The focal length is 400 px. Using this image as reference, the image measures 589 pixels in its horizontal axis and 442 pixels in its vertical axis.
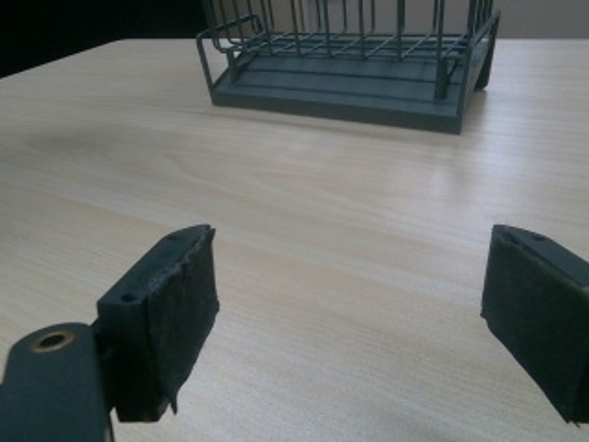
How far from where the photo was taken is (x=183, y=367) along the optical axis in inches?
3.04

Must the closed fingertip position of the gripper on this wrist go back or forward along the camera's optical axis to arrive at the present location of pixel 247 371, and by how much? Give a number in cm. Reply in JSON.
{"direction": "forward", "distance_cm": 3.8}

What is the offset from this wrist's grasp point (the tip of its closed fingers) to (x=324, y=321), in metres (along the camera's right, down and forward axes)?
(-0.001, 0.035, 0.051)

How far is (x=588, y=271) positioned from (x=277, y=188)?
191 millimetres

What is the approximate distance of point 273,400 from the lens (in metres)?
0.139

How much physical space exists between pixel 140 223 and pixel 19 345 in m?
0.183

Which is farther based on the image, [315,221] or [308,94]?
[308,94]

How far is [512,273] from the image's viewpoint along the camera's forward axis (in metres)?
0.084

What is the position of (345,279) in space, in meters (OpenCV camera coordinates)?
(0.023, 0.026, 0.180)

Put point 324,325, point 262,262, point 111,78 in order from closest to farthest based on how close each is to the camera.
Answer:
point 324,325 < point 262,262 < point 111,78

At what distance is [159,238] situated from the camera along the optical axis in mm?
223

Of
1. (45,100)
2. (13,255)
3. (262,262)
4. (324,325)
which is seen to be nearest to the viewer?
(324,325)

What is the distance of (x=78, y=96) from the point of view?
46.3 cm

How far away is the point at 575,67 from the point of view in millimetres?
338

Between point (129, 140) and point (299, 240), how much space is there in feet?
0.687

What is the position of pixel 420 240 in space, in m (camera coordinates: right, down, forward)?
(0.062, 0.009, 0.192)

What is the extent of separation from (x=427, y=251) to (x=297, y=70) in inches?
9.11

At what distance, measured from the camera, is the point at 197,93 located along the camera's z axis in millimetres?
416

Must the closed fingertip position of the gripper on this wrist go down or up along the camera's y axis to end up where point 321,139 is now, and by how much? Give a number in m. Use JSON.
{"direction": "up", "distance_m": 0.067}

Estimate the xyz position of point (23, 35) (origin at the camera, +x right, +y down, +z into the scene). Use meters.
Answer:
(-0.522, -0.357, 0.789)

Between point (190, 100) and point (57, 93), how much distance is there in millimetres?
197

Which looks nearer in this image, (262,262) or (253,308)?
(253,308)

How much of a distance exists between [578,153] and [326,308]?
188mm

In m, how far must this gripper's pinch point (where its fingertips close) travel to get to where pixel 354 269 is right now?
0.075

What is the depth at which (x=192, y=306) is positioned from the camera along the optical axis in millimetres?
82

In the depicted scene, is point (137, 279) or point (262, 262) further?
point (262, 262)

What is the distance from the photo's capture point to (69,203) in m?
0.270
